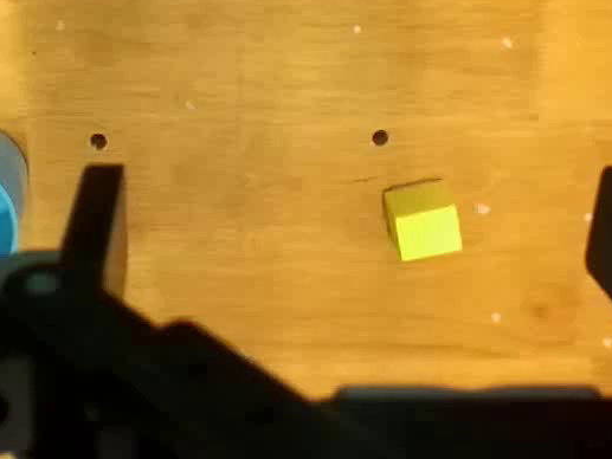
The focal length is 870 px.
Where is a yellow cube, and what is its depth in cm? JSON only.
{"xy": [420, 202], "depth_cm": 48.9}
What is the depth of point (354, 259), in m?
0.51
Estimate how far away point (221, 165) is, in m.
0.50
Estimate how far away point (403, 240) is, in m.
0.49
